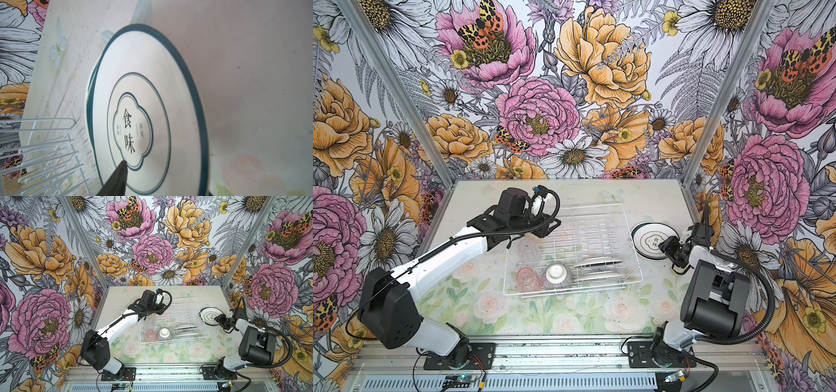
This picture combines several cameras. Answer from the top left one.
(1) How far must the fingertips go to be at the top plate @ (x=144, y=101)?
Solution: 5.8 cm.
